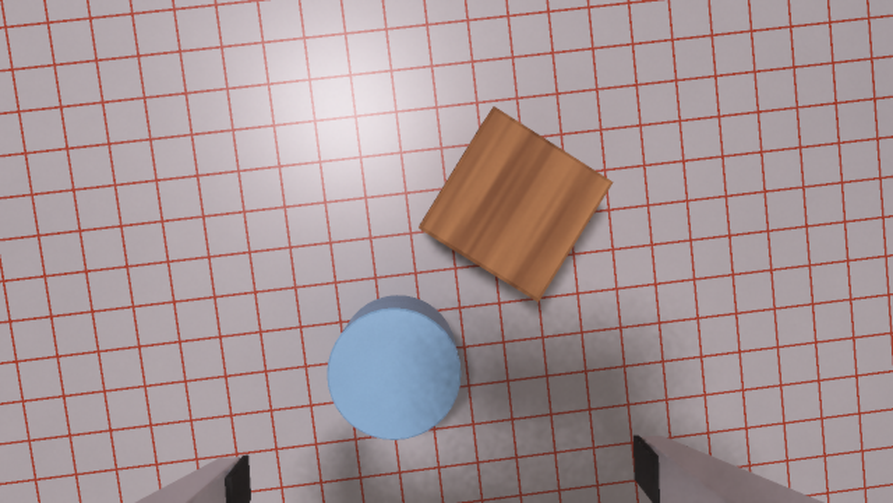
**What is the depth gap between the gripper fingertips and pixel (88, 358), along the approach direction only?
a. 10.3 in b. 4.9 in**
b

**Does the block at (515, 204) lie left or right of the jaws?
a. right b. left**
a

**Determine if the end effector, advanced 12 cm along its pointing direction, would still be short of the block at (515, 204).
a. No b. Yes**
a

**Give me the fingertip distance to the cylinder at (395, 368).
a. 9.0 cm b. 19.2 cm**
a

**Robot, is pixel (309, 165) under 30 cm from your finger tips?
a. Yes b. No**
a

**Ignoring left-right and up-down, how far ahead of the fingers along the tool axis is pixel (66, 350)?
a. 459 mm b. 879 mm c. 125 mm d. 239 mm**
c

